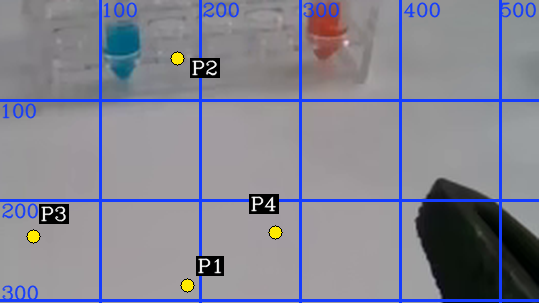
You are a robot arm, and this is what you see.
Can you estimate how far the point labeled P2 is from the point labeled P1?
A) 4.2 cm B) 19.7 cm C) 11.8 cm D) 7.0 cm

B)

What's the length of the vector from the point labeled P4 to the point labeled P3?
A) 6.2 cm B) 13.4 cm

B)

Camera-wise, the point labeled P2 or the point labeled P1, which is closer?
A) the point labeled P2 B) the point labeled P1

B)

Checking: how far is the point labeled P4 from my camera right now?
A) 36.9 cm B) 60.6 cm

A)

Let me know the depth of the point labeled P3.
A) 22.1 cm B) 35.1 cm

B)

